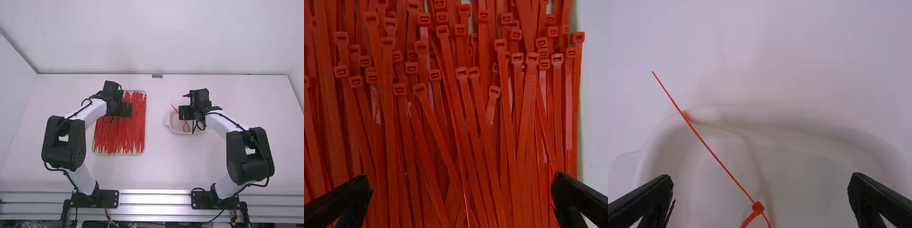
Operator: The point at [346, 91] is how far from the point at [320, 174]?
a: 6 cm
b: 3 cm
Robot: a
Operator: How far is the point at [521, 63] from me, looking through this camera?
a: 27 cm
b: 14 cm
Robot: b
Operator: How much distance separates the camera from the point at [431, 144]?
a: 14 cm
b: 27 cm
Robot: a
